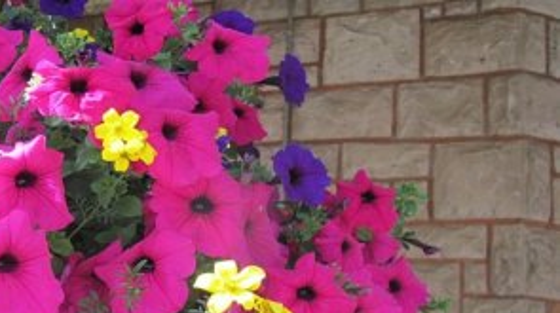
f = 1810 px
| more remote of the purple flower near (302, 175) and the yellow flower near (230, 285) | The purple flower |
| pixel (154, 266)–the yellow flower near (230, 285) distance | 7.3 cm |
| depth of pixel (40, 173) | 110.9 cm |
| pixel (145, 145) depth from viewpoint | 112.1 cm |
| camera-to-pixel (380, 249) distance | 132.8 cm |
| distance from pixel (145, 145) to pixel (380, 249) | 27.7 cm |
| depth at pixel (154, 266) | 112.6 cm |
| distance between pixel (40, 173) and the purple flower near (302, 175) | 23.6 cm |
